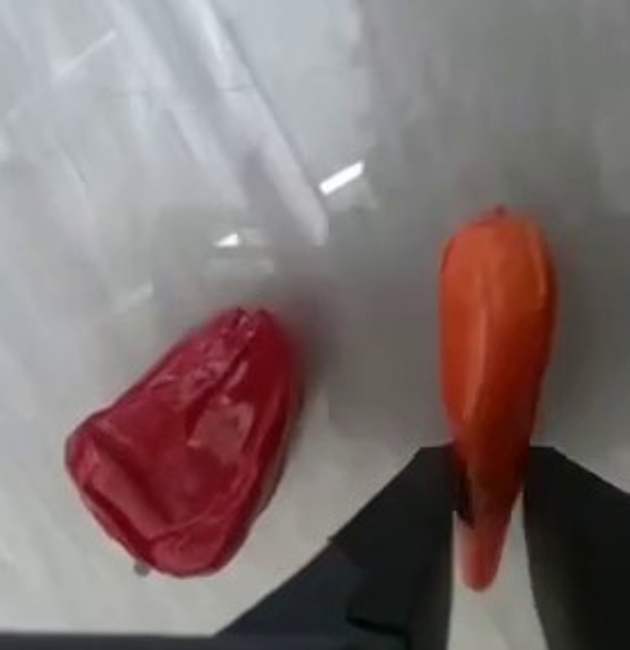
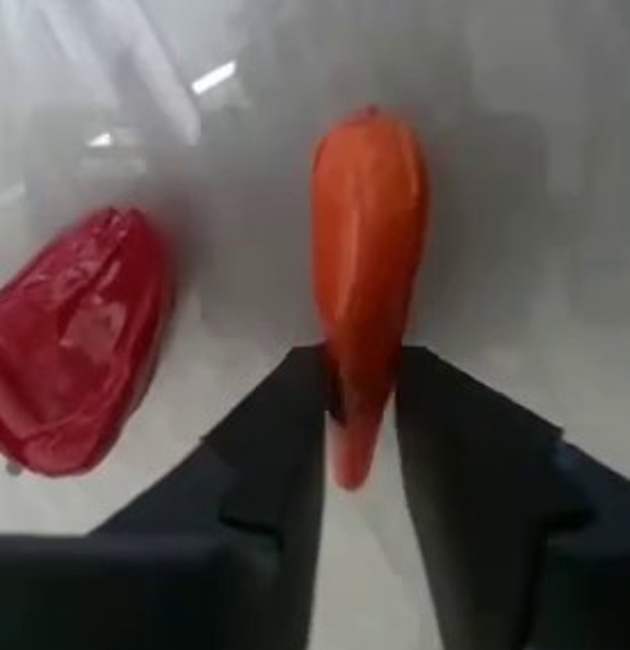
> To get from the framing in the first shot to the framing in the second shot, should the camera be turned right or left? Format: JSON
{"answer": "right"}
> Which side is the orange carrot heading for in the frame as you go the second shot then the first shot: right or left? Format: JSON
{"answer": "right"}
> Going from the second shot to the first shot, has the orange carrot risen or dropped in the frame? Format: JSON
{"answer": "dropped"}
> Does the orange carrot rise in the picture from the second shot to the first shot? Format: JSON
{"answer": "no"}
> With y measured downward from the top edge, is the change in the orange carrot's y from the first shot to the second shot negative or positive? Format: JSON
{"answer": "negative"}
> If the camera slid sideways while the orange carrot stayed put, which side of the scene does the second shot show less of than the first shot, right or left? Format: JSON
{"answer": "left"}
